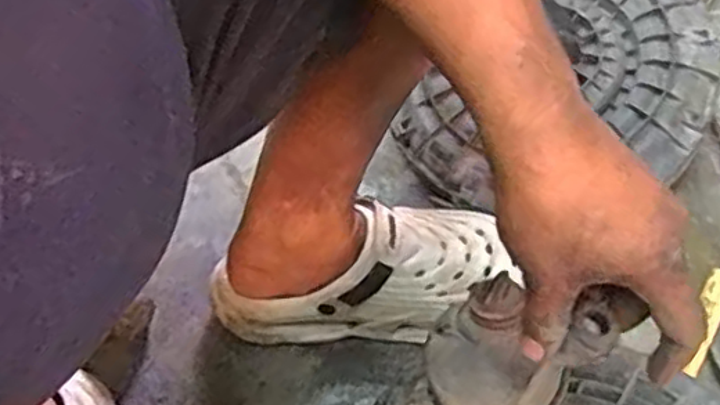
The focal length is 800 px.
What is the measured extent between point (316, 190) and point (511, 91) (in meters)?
0.29

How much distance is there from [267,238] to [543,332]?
1.031 feet

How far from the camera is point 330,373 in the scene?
0.71 m

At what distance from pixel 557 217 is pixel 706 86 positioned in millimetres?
468

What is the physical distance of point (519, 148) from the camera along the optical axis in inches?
14.05

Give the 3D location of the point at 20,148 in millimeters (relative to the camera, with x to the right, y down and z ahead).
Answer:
(-120, -19, 307)

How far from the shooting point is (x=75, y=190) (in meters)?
0.33

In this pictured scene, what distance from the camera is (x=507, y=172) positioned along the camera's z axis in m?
0.37

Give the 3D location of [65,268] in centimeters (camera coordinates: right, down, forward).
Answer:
(-11.6, 2.7, 33.6)

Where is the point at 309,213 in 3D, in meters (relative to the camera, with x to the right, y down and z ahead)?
(-0.038, 0.009, 0.636)

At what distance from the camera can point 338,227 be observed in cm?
65.2

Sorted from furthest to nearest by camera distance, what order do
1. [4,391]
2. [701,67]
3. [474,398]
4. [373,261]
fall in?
[701,67] → [373,261] → [474,398] → [4,391]

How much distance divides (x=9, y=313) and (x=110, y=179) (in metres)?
0.06

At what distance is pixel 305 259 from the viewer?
2.177ft

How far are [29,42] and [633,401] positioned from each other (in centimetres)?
39.2

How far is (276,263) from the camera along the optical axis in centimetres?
67.3

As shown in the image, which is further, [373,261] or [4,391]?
[373,261]

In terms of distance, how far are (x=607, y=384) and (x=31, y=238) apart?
1.162 ft

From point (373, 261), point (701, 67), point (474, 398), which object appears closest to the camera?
point (474, 398)

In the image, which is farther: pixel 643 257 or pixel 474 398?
pixel 474 398

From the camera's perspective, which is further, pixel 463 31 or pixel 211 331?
pixel 211 331

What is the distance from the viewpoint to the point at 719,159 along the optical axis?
78.0cm

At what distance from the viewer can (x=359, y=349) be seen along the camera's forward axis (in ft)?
2.36
